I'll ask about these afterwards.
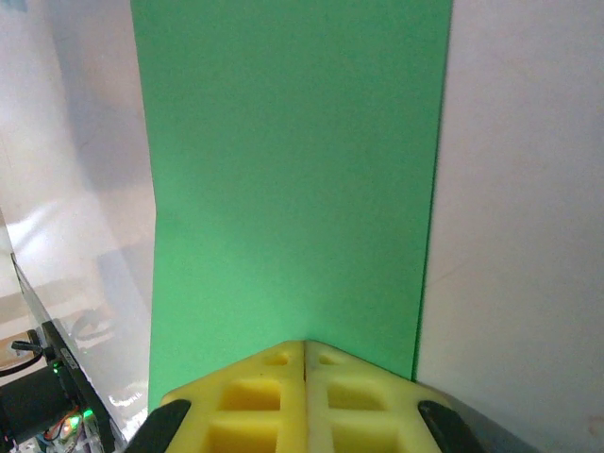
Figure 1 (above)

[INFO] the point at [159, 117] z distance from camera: 11.9 cm.
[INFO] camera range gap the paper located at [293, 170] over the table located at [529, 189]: 3.2 cm.
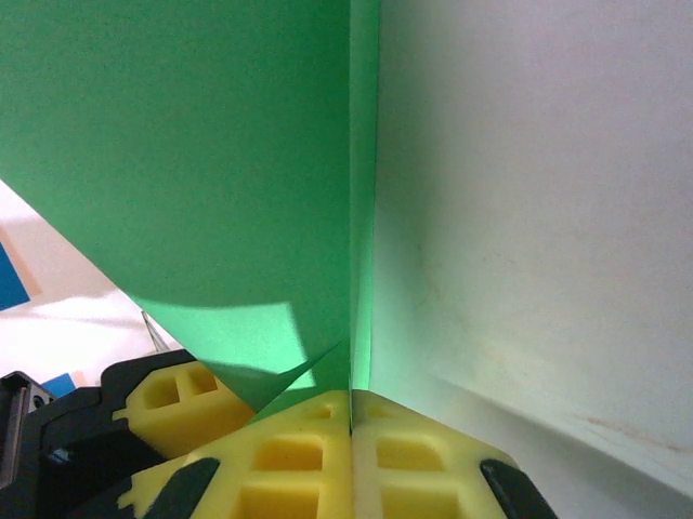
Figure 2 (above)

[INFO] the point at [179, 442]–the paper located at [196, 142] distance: 8.6 cm.
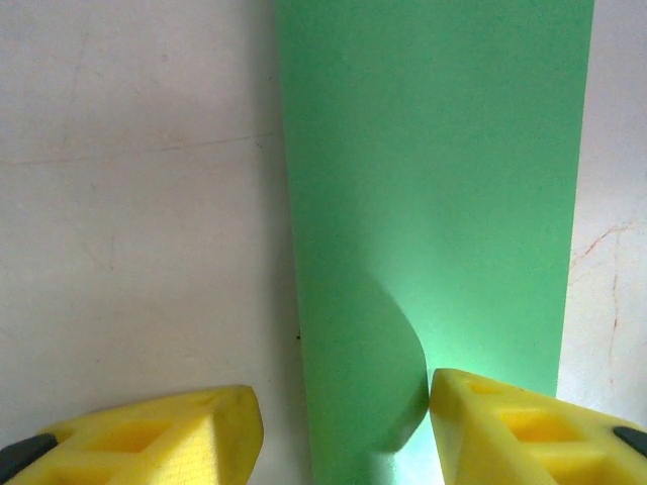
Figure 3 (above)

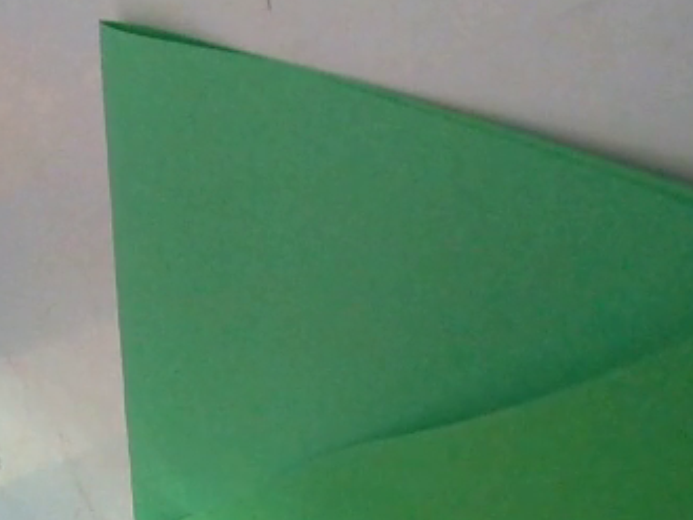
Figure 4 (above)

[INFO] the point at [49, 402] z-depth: 13.4 cm.
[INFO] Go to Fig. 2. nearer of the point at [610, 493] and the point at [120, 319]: The point at [610, 493].
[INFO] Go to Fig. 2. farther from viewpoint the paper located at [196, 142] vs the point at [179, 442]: The point at [179, 442].
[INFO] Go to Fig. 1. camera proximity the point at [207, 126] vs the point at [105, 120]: The point at [207, 126].
